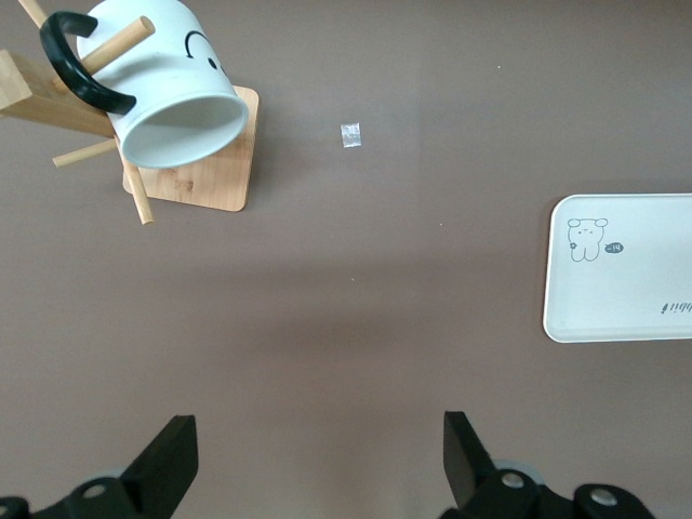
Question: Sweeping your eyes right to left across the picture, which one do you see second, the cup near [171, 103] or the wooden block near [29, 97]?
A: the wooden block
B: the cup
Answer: A

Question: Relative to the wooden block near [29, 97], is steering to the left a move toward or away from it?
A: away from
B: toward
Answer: B

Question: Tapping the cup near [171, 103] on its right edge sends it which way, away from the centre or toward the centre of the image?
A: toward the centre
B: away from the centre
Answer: B

